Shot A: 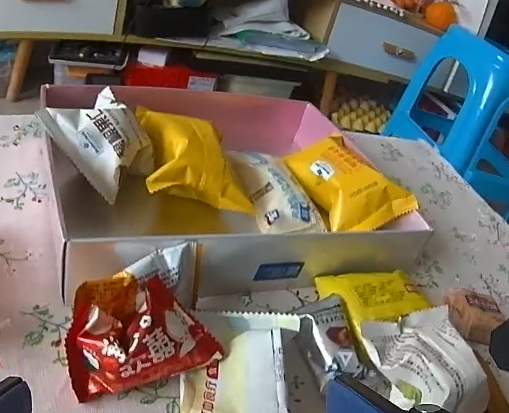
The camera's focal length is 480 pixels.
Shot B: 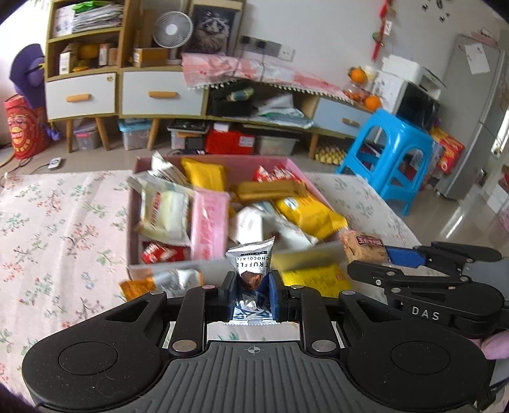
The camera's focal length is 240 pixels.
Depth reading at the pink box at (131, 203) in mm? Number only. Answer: 232
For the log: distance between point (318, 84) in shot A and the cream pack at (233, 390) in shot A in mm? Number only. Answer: 1275
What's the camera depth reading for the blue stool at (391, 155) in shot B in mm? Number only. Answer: 907
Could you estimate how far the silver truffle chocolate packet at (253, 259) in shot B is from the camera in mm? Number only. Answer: 137
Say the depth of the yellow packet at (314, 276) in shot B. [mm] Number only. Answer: 242
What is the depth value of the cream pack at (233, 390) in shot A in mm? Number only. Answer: 202
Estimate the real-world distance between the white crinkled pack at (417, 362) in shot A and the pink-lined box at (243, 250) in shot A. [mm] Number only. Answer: 111
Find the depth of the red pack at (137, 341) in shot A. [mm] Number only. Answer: 194
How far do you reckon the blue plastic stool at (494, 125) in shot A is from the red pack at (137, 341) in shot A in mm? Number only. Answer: 1099
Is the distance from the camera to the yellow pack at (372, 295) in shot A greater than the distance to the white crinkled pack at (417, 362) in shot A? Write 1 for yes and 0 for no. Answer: 1
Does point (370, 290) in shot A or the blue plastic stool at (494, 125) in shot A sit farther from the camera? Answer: blue plastic stool at (494, 125) in shot A
